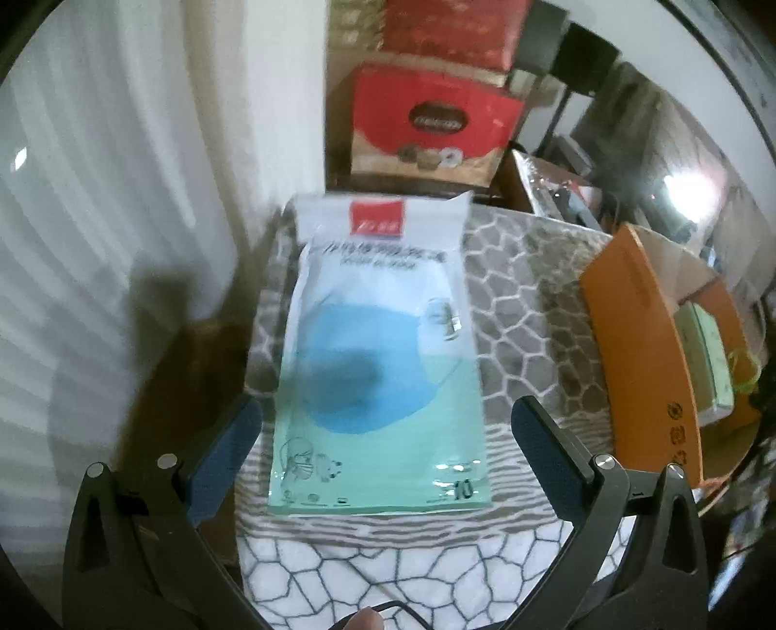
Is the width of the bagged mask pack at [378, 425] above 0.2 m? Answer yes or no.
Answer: no
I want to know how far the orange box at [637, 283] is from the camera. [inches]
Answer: 7.6 in
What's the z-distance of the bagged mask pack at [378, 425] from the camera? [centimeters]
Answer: 17.8 cm
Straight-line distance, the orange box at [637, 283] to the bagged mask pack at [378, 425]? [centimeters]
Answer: 24.5 cm
